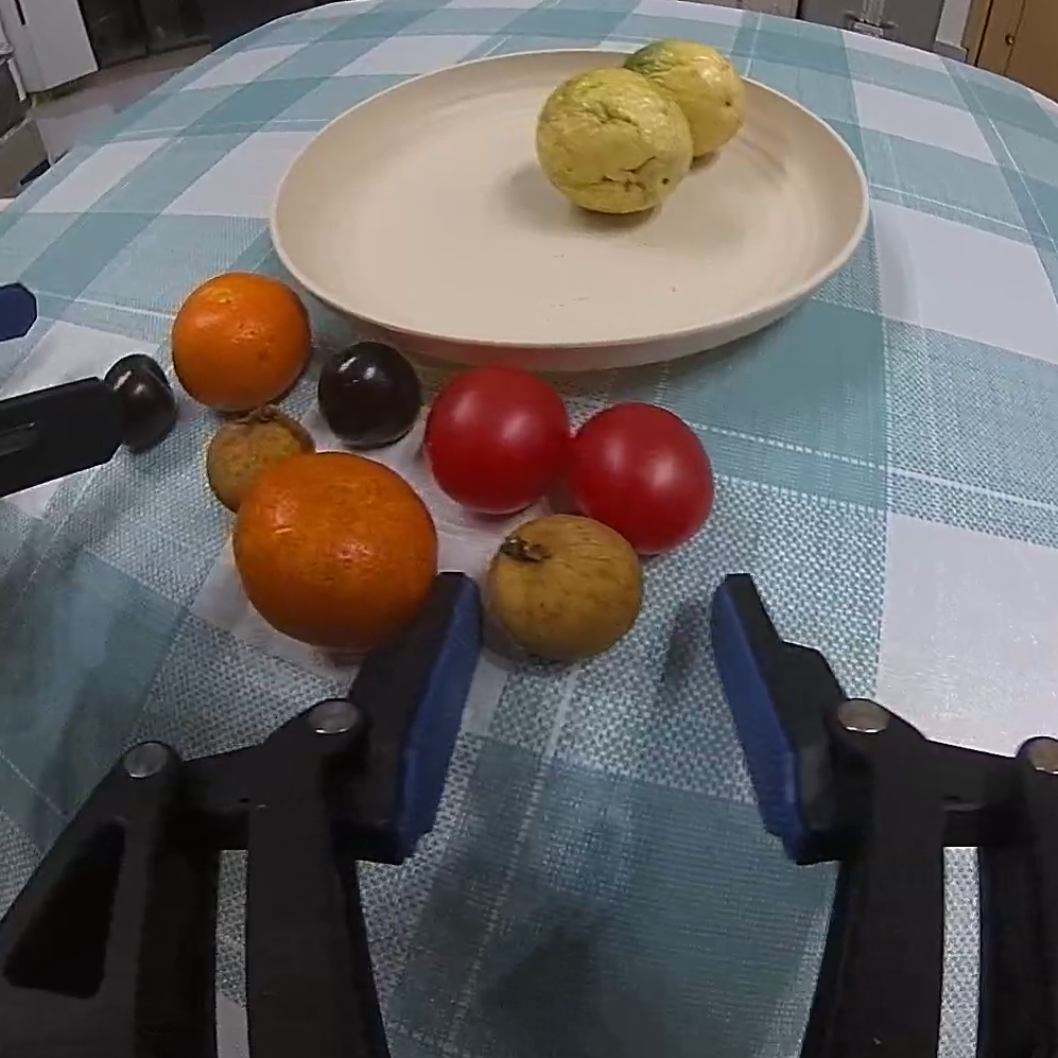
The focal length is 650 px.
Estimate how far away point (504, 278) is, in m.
0.193
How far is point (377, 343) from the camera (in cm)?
15.1
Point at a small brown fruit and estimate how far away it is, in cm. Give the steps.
Pixel: (560, 579)
Edge pixels: (512, 533), (619, 639)
Size in pixels = √((619 − 512)² + (639 − 533)²) = 151 px
True size ≈ 2.7 cm
Distance from the camera = focal length × true size / size in pixels = 650 × 2.7 / 151 = 11.6 cm
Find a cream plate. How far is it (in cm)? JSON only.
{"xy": [418, 215], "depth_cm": 21.5}
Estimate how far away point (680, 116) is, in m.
0.186
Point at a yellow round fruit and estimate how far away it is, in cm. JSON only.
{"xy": [613, 139], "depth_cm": 17.6}
